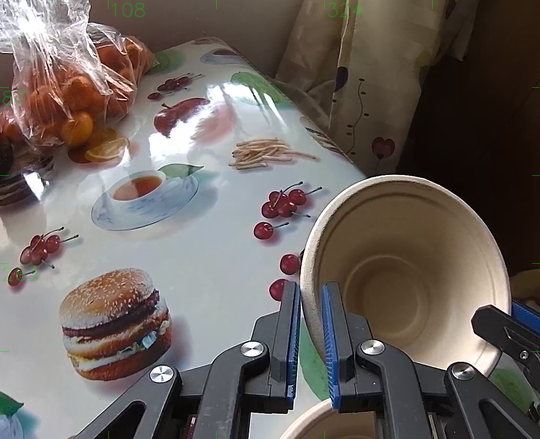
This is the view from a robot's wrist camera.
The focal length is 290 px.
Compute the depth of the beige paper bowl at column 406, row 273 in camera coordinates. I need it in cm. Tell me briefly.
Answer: About 17.5 centimeters from the camera.
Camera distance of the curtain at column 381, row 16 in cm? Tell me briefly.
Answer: Estimated at 34.4 centimeters.
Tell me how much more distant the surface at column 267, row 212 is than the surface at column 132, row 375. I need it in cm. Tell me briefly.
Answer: Just about 10.3 centimeters.
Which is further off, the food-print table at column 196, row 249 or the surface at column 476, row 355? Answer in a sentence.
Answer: The food-print table at column 196, row 249 is further.
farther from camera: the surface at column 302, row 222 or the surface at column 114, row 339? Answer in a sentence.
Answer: The surface at column 302, row 222 is the more distant one.
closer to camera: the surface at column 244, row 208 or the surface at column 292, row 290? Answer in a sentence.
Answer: It looks like the surface at column 292, row 290 is nearer.
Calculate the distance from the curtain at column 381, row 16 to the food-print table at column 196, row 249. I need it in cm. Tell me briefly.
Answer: About 41.3 centimeters, straight-line.
